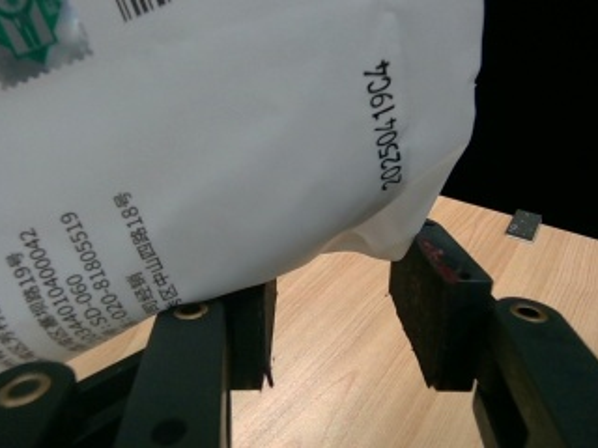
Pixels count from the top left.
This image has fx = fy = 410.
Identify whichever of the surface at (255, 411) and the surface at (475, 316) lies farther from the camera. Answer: surface at (255, 411)
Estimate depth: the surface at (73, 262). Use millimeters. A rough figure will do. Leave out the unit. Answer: 65
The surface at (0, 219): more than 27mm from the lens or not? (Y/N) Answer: Y
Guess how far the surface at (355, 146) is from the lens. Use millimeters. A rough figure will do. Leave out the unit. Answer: 63
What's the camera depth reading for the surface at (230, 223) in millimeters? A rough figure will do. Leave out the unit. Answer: 66
